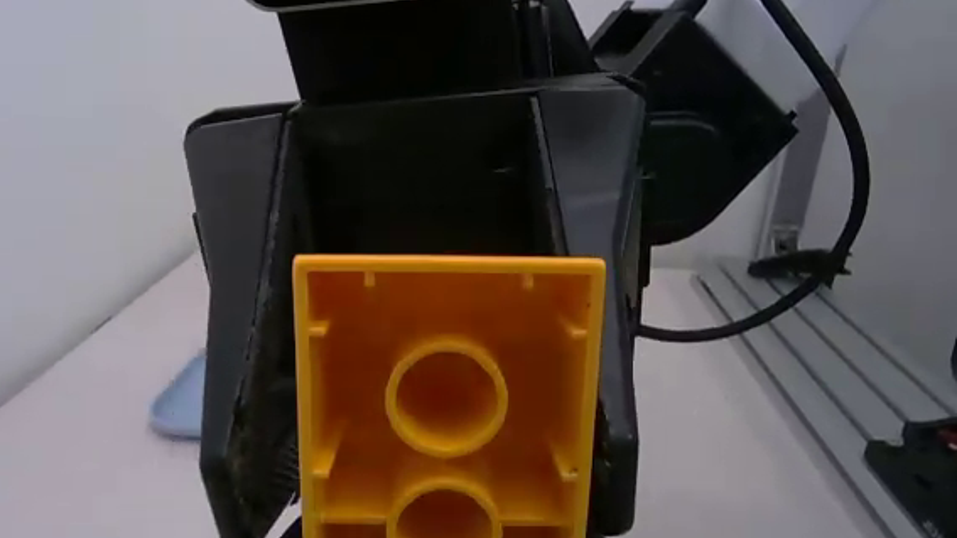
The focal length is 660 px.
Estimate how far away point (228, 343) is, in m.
0.086
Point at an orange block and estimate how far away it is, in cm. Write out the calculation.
Location: (448, 366)
Opposite edges: (302, 484), (588, 484)
Size in pixels = 588 - 302 = 286 px
Actual size ≈ 3.2 cm
Distance from the camera = focal length * actual size / size in pixels = 660 * 3.2 / 286 = 7.4 cm
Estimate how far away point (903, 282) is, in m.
0.746
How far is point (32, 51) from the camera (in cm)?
61.0
